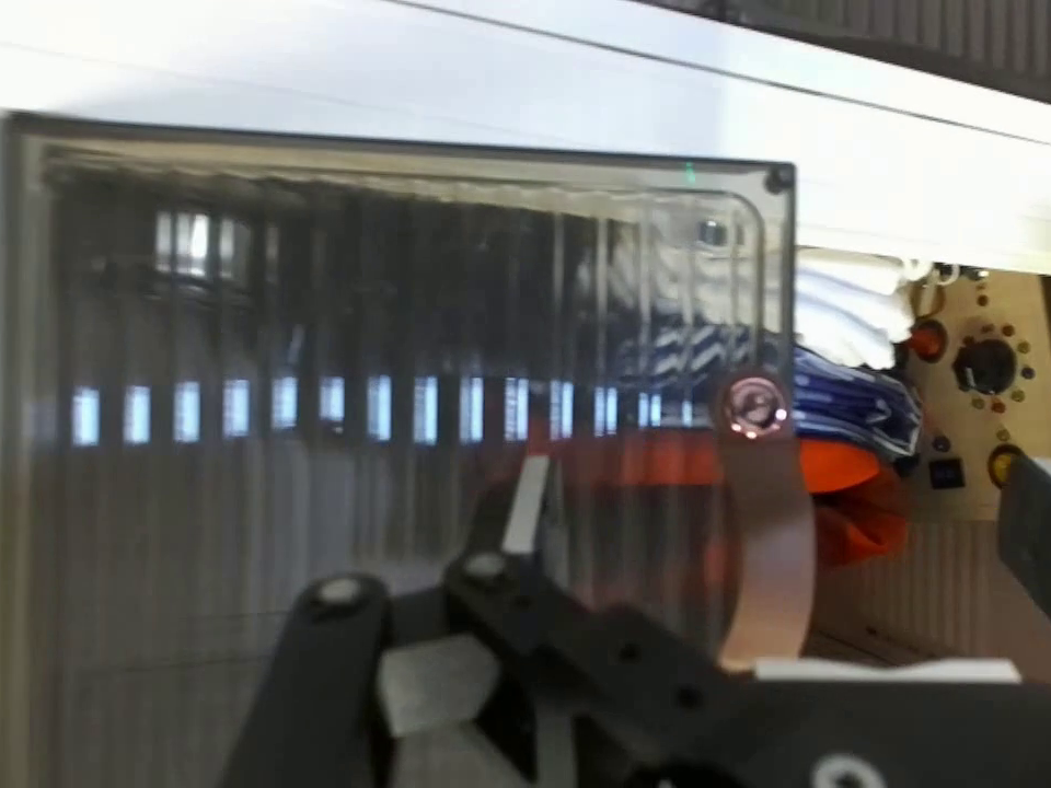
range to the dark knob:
40.7 cm
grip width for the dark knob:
3.1 cm
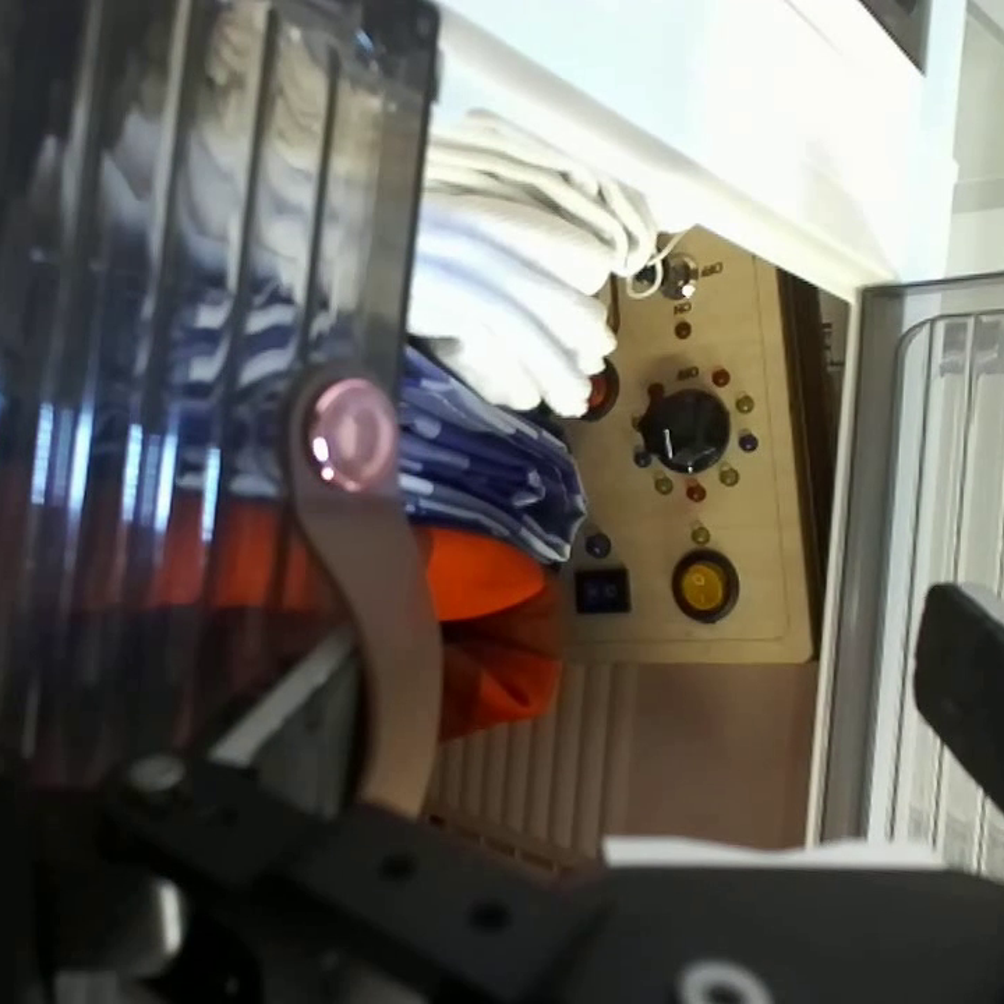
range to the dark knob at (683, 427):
33.7 cm
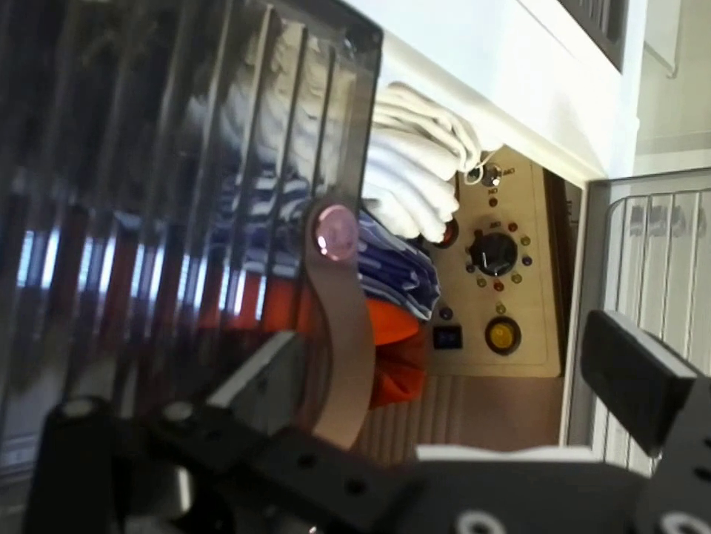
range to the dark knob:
34.4 cm
